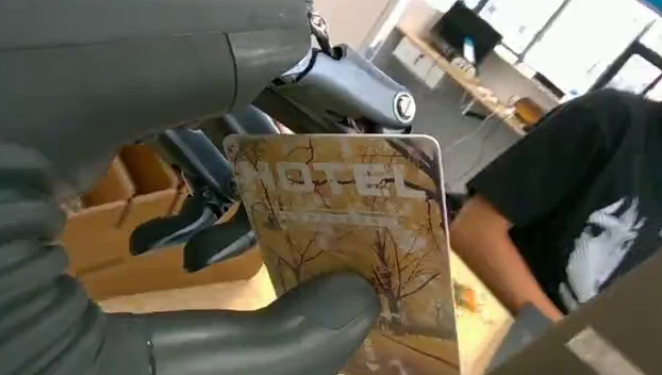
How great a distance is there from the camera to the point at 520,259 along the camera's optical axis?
692 millimetres

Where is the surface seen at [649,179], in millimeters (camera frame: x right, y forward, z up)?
(475, 628, 12)

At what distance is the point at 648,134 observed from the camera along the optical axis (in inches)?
24.71

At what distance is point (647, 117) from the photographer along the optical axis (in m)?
0.635

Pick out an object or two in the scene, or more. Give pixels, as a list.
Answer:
- card (353,249)

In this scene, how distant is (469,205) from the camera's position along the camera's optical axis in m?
0.714

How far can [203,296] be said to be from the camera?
350 mm

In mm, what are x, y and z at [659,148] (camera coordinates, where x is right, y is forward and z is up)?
(488, 625, 58)

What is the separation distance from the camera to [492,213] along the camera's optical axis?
68.9 centimetres

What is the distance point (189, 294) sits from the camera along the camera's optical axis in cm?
34.4

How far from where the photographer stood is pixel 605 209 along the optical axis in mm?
650
